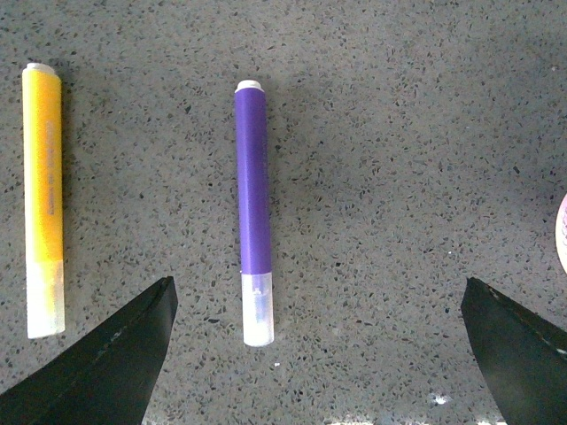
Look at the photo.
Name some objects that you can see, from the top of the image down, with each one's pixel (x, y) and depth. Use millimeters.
- yellow marker: [42, 87]; 169 mm
- purple marker: [250, 99]; 176 mm
- pink round object: [561, 223]; 194 mm

